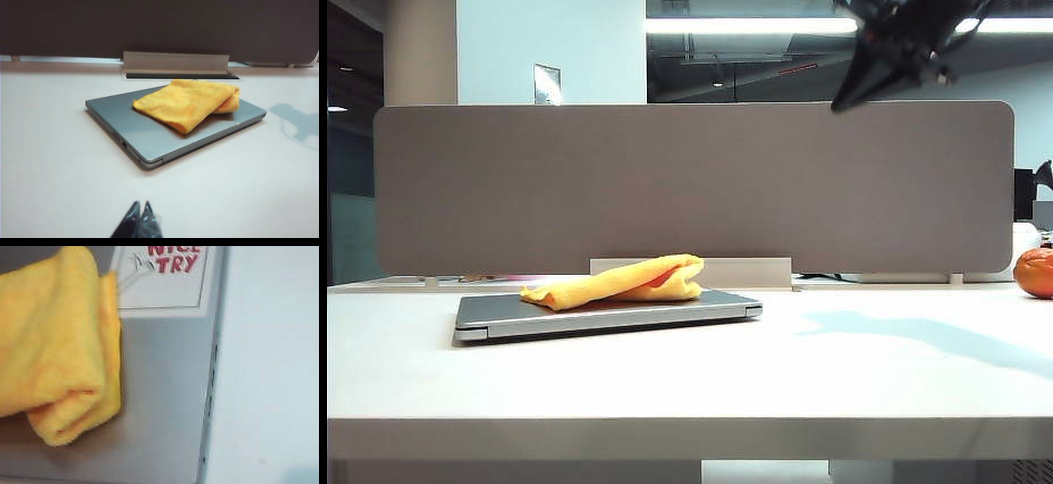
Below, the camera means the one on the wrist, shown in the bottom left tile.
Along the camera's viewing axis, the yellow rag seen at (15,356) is 36.9 cm out.
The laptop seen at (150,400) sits 36.5 cm from the camera.
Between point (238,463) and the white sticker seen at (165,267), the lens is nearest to point (238,463).
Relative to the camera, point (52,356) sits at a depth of 34.1 cm.
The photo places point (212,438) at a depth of 35.9 cm.
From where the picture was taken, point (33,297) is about 41.1 cm away.
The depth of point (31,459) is 37.3 cm.
